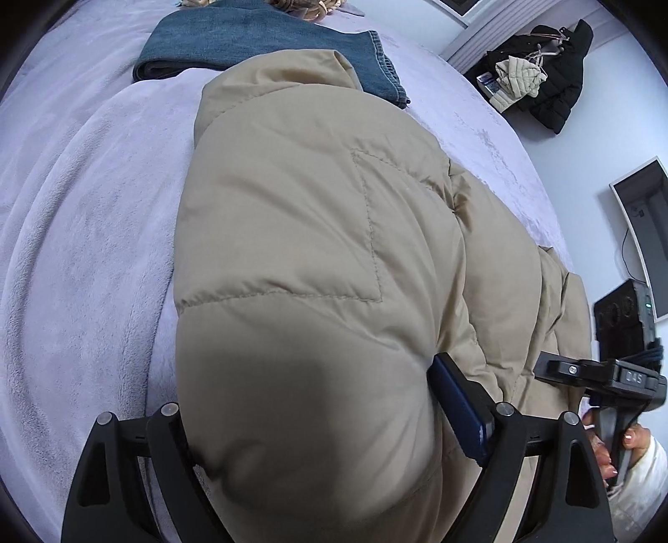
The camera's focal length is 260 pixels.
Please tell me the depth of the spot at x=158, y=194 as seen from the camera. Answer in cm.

20.2 cm

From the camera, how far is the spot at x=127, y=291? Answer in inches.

6.6 in

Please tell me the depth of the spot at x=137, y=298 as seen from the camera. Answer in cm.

17.2 cm

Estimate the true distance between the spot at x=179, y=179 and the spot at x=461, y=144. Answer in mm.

635 mm

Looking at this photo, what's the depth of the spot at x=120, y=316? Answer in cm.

16.1 cm

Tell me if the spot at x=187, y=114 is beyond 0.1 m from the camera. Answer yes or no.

yes

